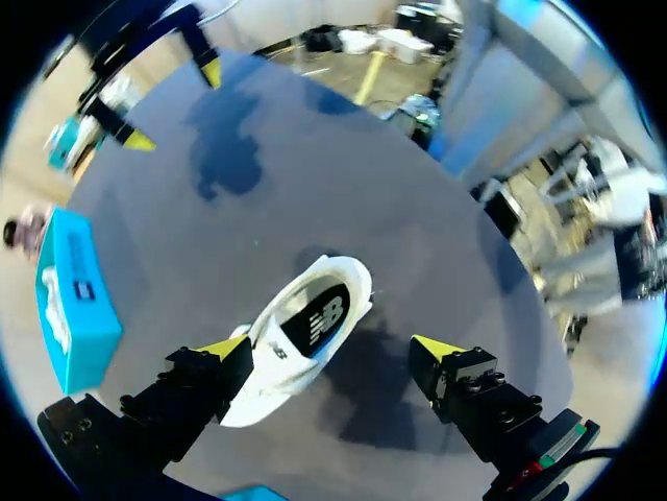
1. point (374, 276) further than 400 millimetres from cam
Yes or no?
No
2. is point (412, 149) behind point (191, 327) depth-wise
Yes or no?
Yes
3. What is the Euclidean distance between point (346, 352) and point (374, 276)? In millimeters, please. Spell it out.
One hundred ten millimetres
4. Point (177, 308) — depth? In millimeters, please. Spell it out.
Two hundred eighty-two millimetres
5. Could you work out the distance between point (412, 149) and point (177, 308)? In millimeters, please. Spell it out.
Four hundred sixty-seven millimetres
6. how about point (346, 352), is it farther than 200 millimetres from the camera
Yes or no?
Yes
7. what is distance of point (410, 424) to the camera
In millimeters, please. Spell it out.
Two hundred fifty-four millimetres
